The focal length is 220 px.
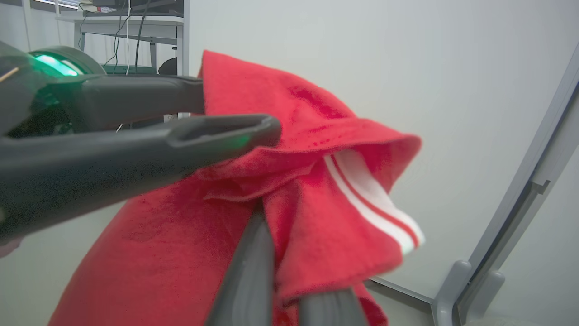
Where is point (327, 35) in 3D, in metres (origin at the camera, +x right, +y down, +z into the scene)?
(0.100, -0.317, 0.554)

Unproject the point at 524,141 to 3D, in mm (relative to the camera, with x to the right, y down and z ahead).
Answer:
(509, -41, 451)

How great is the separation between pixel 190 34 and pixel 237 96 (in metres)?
0.798

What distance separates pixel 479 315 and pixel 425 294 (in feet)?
0.445

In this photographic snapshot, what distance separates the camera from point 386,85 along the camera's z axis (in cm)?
53.2

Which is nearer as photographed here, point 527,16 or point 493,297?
point 527,16

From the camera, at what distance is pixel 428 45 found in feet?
1.564

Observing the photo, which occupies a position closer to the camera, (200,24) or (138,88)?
(138,88)

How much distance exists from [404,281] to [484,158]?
1.354 ft

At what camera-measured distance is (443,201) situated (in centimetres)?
54.8

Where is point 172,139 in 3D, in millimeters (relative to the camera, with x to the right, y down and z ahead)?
(-25, -5, 48)

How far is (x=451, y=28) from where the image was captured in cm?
45.1

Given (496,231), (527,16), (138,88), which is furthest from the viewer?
(496,231)

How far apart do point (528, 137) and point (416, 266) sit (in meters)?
0.418

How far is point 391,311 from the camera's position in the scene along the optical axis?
66.2 cm

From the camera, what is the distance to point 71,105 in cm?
8.3

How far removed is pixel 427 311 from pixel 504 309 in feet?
0.660

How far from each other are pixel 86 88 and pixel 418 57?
0.589m

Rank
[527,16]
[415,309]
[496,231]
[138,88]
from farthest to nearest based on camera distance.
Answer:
[415,309] → [496,231] → [527,16] → [138,88]

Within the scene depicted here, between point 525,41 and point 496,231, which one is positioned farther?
point 496,231

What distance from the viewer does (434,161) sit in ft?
1.749

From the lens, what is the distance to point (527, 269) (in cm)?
51.0

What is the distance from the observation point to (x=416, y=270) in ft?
2.054
